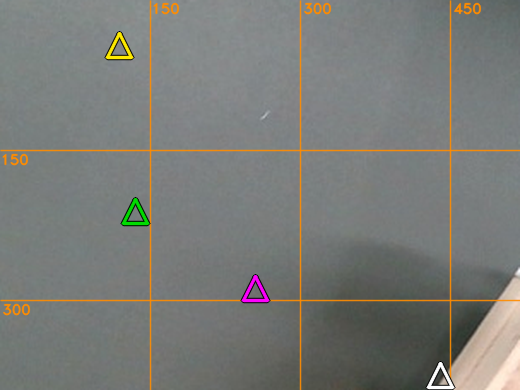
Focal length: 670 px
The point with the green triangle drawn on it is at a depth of 572 mm.
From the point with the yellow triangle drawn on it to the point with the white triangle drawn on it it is 394 mm.
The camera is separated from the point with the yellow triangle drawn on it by 555 mm.
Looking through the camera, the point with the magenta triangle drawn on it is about 575 mm away.
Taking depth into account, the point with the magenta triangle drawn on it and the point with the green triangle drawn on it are 121 mm apart.
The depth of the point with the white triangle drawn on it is 575 mm.
